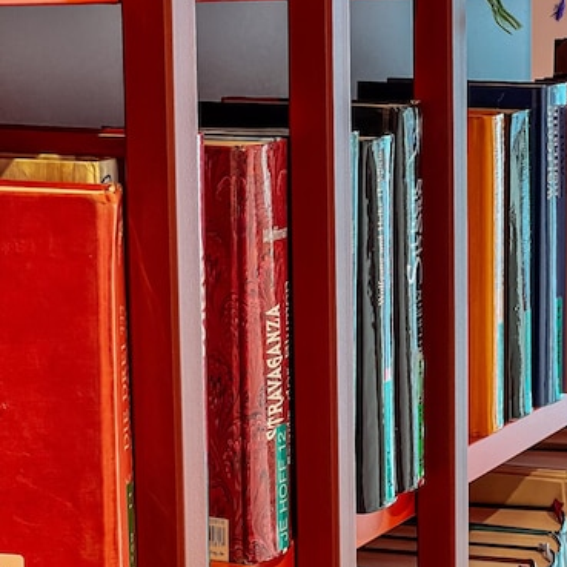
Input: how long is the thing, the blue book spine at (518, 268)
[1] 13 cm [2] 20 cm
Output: [2] 20 cm
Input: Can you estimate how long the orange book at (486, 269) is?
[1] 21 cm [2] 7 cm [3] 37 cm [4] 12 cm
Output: [1] 21 cm
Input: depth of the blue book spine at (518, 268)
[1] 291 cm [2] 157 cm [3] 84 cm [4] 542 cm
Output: [2] 157 cm
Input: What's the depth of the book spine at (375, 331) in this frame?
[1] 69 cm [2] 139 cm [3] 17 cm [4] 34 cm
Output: [2] 139 cm
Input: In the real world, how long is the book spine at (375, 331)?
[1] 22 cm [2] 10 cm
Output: [1] 22 cm
